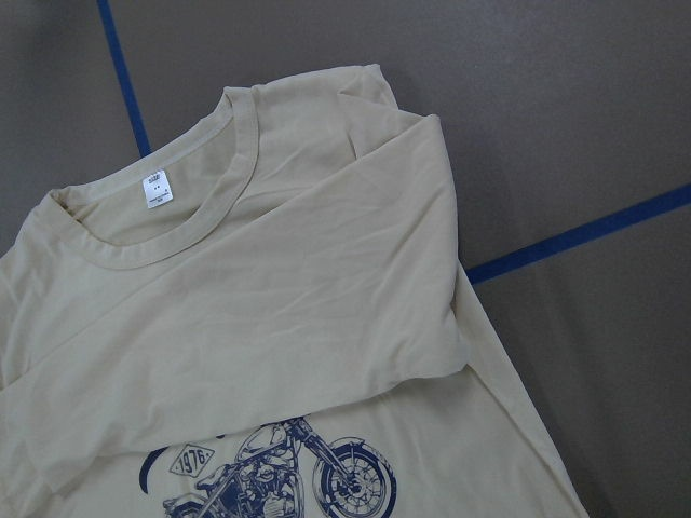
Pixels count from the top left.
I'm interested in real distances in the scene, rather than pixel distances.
line length the spot at pixel (400, 179) to the spot at pixel (373, 181)	1.7 cm
the spot at pixel (400, 179) camera range	30.2 cm
estimated depth of the spot at pixel (289, 360)	32.5 cm
distance camera to the spot at pixel (627, 237)	27.8 cm
Euclidean the spot at pixel (43, 280)–the spot at pixel (289, 360)	22.2 cm
